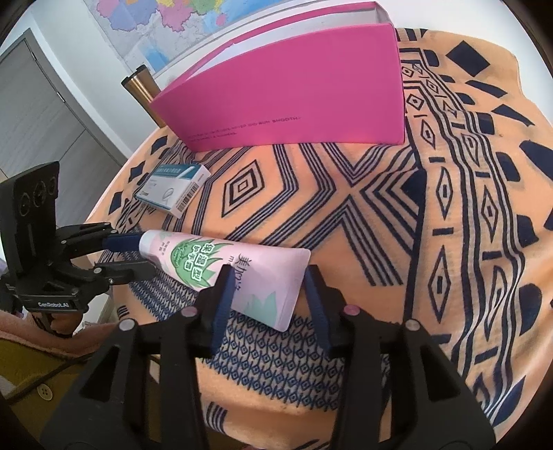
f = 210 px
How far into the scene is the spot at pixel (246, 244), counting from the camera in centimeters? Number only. 14.1
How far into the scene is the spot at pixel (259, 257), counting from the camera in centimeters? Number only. 12.7
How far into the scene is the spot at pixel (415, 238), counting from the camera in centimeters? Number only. 10.6
